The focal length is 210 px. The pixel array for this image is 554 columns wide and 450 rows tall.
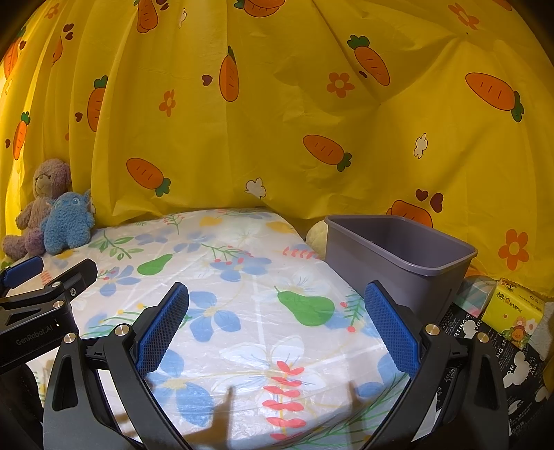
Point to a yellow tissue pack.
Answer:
[516,312]

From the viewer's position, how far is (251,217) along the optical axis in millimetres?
547

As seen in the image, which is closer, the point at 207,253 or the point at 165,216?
the point at 207,253

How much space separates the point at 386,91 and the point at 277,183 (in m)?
0.45

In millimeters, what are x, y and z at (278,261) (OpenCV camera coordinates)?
(6, 63, 377)

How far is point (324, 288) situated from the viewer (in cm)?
29.9

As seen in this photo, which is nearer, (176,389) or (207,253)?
(176,389)

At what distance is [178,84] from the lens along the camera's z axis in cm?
44.0

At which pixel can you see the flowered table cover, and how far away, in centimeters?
[242, 277], 33.3 centimeters

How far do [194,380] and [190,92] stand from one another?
581 mm

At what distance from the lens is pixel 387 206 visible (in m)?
0.58

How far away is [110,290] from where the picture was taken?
0.27 meters

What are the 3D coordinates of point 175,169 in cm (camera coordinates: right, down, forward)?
(-29.2, -16.7, 55.9)

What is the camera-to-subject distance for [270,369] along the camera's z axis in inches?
6.91

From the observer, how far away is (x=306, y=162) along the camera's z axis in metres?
0.63

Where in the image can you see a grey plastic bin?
(398, 255)

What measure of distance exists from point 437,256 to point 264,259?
350 mm

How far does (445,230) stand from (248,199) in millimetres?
538

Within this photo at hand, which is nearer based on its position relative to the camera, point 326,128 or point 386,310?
point 386,310

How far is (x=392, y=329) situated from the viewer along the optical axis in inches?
2.82
